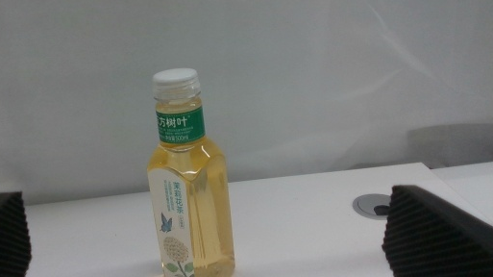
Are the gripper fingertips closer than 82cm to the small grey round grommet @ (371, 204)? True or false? True
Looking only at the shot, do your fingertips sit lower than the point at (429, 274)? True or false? False
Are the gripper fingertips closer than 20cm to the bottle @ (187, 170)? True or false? False
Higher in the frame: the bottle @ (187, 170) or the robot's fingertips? The bottle @ (187, 170)
